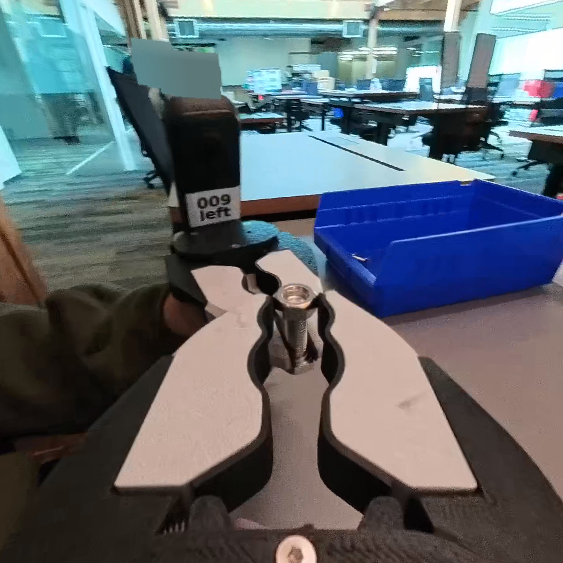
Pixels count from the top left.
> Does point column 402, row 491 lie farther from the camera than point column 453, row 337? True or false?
false
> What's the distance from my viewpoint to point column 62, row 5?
approximately 17.5 feet
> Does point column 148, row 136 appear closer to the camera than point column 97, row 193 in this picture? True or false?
true
